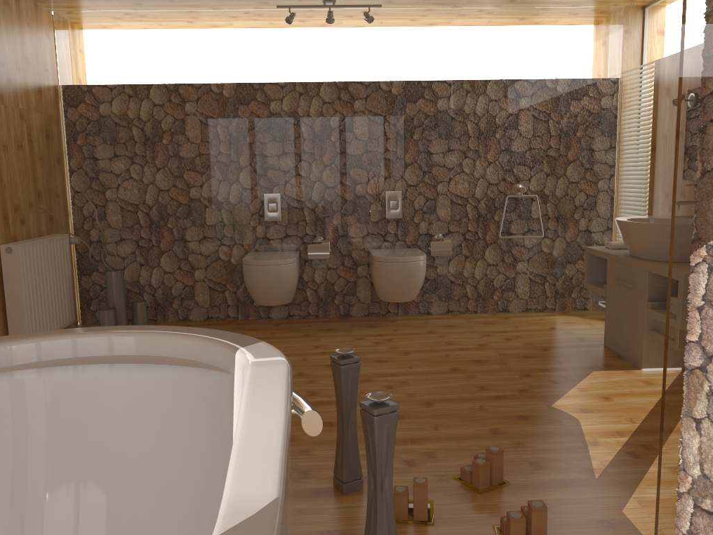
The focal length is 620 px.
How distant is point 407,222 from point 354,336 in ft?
3.25

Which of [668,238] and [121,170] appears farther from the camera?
[121,170]

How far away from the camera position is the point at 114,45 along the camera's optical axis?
4.31 meters

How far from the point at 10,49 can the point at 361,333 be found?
276 centimetres

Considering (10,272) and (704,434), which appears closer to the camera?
(704,434)

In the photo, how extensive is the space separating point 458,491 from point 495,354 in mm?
1660

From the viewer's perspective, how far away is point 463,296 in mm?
4664

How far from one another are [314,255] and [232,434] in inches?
124

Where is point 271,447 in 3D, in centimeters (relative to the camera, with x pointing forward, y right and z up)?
(96, -13, -28)

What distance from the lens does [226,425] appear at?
4.34 feet

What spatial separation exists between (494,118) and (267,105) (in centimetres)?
163

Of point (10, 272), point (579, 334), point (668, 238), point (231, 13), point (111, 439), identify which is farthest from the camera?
point (231, 13)

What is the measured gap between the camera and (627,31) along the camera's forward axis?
4436 mm

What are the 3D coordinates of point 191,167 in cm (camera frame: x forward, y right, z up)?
(445, -118, 71)

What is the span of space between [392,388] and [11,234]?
7.93 feet

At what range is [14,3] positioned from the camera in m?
3.76

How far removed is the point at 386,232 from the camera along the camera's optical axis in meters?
4.57

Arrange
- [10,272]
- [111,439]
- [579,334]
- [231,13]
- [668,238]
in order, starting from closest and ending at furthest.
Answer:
[111,439]
[668,238]
[10,272]
[579,334]
[231,13]

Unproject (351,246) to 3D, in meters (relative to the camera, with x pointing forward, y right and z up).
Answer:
(4.58, -0.04, 0.15)

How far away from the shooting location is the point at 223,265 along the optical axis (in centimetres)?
456

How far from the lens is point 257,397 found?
108cm

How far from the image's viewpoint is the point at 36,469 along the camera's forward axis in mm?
1403

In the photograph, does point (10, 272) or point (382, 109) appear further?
point (382, 109)
